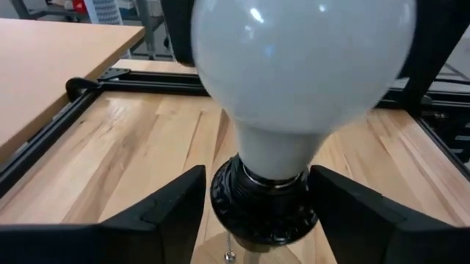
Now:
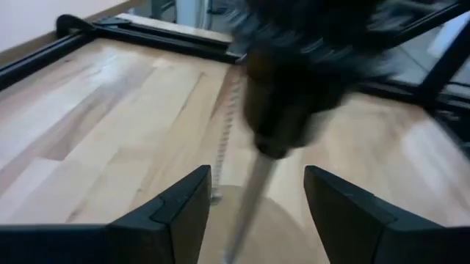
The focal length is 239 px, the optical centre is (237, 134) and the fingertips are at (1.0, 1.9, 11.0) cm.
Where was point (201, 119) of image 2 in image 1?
[206, 162]
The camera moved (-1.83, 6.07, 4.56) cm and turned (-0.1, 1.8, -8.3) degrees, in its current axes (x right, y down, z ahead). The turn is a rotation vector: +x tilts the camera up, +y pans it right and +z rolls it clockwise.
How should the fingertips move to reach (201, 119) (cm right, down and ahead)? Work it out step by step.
In image 1: (206, 162)
Lens distortion: small
With the camera's turn undone = (206, 162) rotated by (0.1, -1.8, 8.3) degrees = (195, 156)
Parallax in y = 156 − 119 = 37 px
Pixels from centre = 156 − 134 = 22 px
Depth = (focal length × move down − pixels from centre × move ahead) ÷ parallax = (239 × 6.07 − 22 × 4.56) ÷ 37 = (1450.73 − 100.32) ÷ 37 = 1350.41 ÷ 37 = 36.5 cm
Right of the camera = (x − centre x) × depth ÷ focal length = (201 − 237) × 36.5 ÷ 239 = -5.5 cm
Down from the camera = (y − centre y) × depth ÷ focal length = (119 − 134) × 36.5 ÷ 239 = -2.3 cm
Offset = (right, down, depth) − fingertips = (-5.5, -2.3, 36.5) − (1.0, 1.9, 11.0) = (-6.5, -4.2, 25.5) cm
Is that point where the fingertips would close? no
